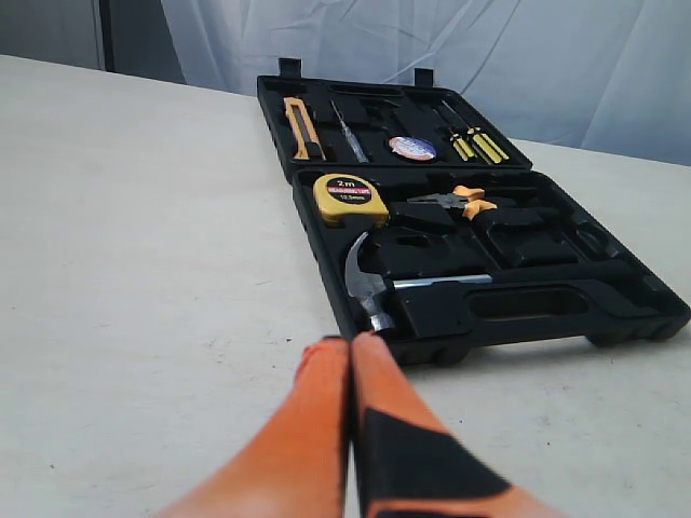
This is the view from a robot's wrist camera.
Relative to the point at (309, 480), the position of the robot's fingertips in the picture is higher.
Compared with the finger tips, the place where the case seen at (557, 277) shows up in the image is higher.
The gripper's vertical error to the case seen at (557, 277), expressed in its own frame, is 9.8 centimeters down.
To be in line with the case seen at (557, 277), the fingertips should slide 15.6 centimeters right.
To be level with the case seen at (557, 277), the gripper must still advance 26.0 centimeters.
